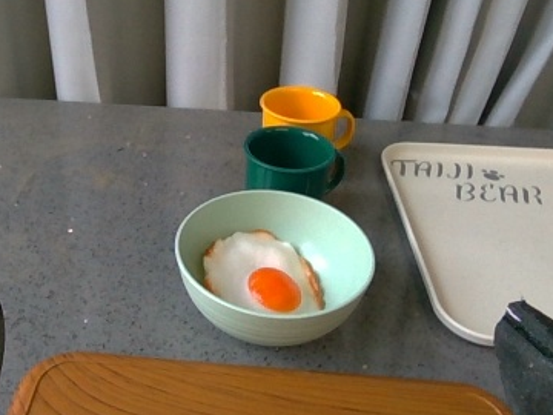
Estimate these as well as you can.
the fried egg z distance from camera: 43.4 cm
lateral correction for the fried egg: Right
